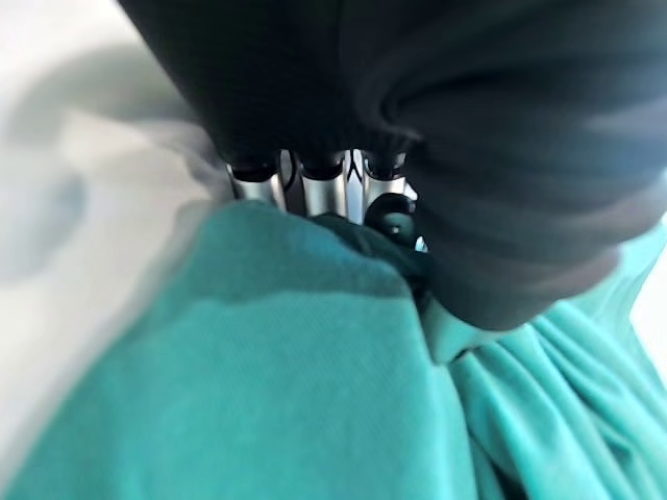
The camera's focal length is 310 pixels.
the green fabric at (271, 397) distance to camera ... 10.6cm
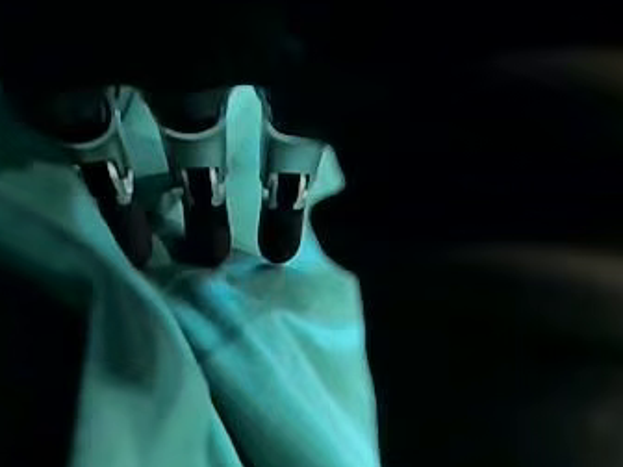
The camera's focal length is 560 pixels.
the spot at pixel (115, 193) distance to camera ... 13.1cm
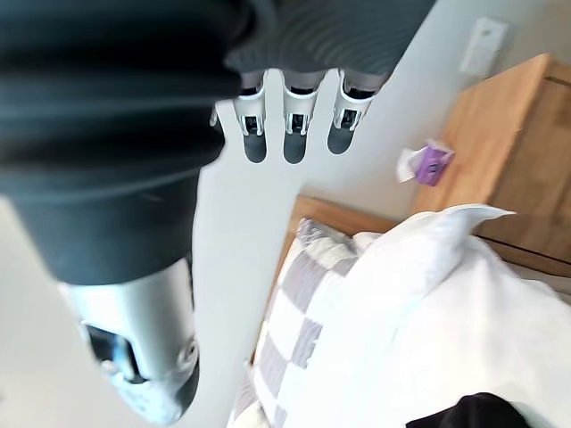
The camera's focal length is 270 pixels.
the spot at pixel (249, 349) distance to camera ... 117.4cm
